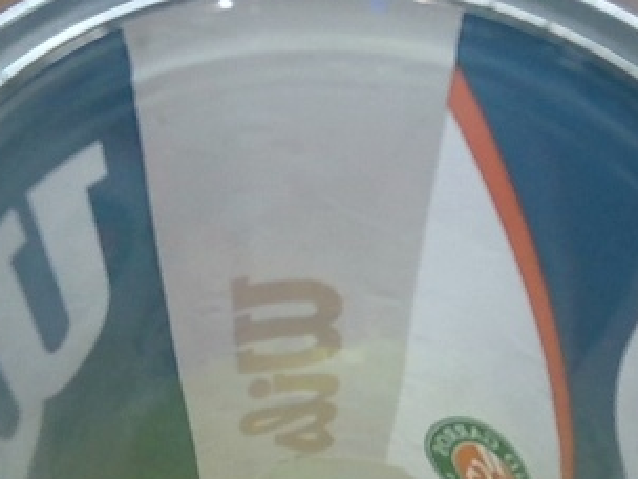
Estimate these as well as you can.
> The upright open ball can at 332,309: less than 5 in from camera?
[A] Yes
[B] No
B
> How far away does the spot at 343,215 sit from the point where this was shot?
[A] 6 in
[B] 11 in
A
> How far away does the spot at 511,49 sit from the point where this was shot?
[A] 3 in
[B] 5 in
B
